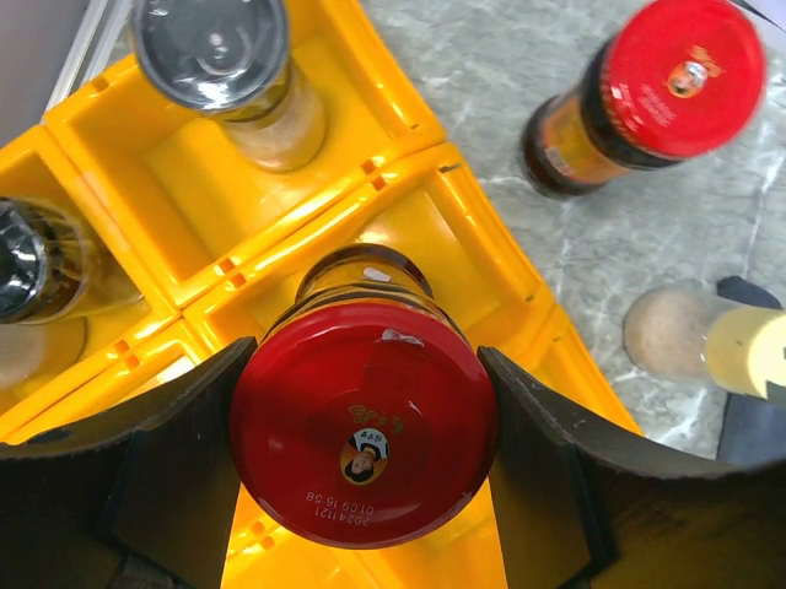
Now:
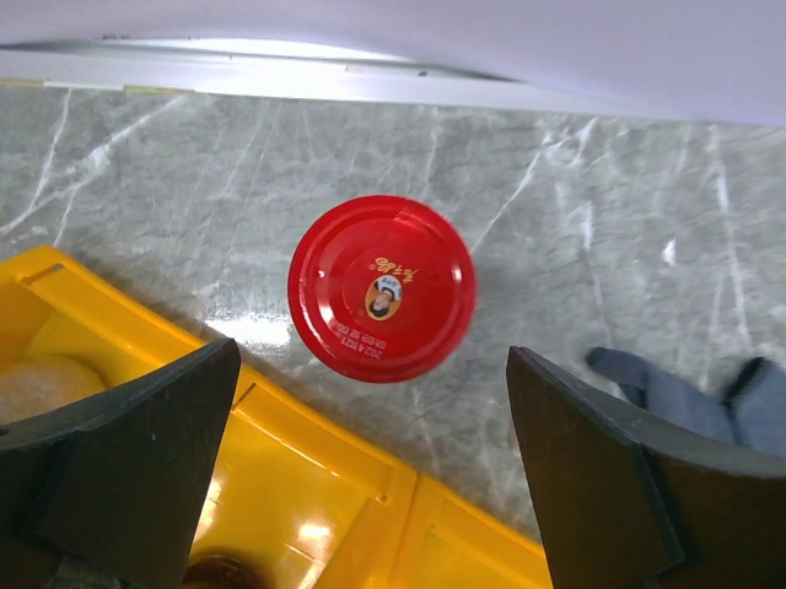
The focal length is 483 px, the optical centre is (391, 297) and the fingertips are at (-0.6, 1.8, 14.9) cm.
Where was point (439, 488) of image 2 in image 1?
[567, 319]
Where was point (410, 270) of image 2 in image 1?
[719, 68]
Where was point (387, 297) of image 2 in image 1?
[688, 80]
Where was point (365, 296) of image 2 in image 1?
[671, 70]
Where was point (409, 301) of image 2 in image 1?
[704, 92]
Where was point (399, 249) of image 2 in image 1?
[717, 47]
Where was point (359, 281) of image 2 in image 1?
[674, 58]
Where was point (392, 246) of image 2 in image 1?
[713, 41]
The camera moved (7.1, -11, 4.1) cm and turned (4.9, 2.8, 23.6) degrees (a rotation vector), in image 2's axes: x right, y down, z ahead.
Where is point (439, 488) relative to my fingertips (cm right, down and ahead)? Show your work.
In image 1: (567, 319)
Lens distortion: small
With the camera's turn undone = (567, 319) rotated by (-4.9, -2.8, -23.6) degrees = (544, 292)
Disparity in y = 292 - 488 = -196 px
Pixels from centre = 292 - 297 = -5 px
Depth = (focal length * move down - pixels from centre * move ahead) / disparity = (483 * (-11) - (-5) * 4.1) / (-196) = (-5313 - (-20.5)) / (-196) = -5292.5 / (-196) = 27.0 cm
Right of the camera = (x - centre x) * depth / focal length = (439 - 391) * 27.0 / 483 = 2.7 cm
Down from the camera = (y - centre y) * depth / focal length = (488 - 297) * 27.0 / 483 = 10.7 cm
From the fingertips = (right, down, depth) - fingertips = (2.7, 10.7, 27.0) - (-0.6, 1.8, 14.9) = (3.3, 8.9, 12.1) cm
Between the fingers? no
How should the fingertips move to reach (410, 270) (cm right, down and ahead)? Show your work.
In image 1: (719, 68)
Lens distortion: small
With the camera's turn undone = (719, 68) rotated by (-4.9, -2.8, -23.6) degrees = (571, 23)
Disparity in y = 23 - 270 = -247 px
Pixels from centre = 23 - 297 = -274 px
Depth = (focal length * move down - pixels from centre * move ahead) / disparity = (483 * (-11) - (-274) * 4.1) / (-247) = (-5313 - (-1123.4)) / (-247) = -4189.6 / (-247) = 17.0 cm
Right of the camera = (x - centre x) * depth / focal length = (410 - 391) * 17.0 / 483 = 0.7 cm
Down from the camera = (y - centre y) * depth / focal length = (270 - 297) * 17.0 / 483 = -1.0 cm
From the fingertips = (right, down, depth) - fingertips = (0.7, -1.0, 17.0) - (-0.6, 1.8, 14.9) = (1.3, -2.8, 2.1) cm
Between the fingers? no
